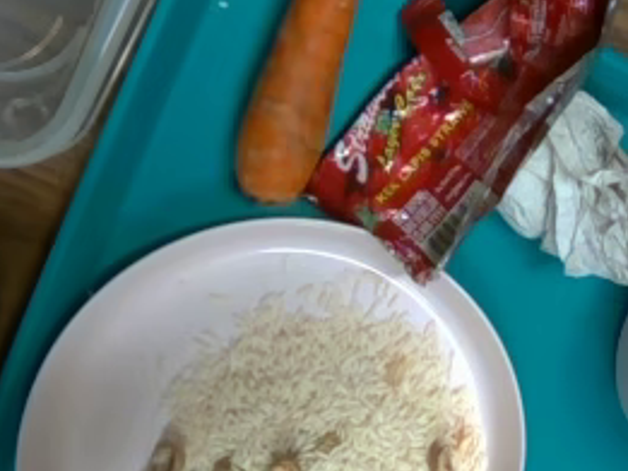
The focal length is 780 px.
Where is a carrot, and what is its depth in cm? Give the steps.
Position in the image: (282, 126)
Endpoints: (284, 20), (347, 36)
Apparent span = √((347 - 284)² + (36 - 20)²) = 65 px
Actual span ≈ 2.1 cm
Depth = focal length · actual span / apparent span = 780 · 2.1 / 65 = 25.2 cm
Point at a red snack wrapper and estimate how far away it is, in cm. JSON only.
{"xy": [415, 174], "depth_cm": 28.5}
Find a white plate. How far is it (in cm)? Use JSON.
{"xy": [95, 416], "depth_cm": 28.0}
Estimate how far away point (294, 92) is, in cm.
25.8
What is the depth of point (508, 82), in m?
0.27
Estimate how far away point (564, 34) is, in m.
0.26
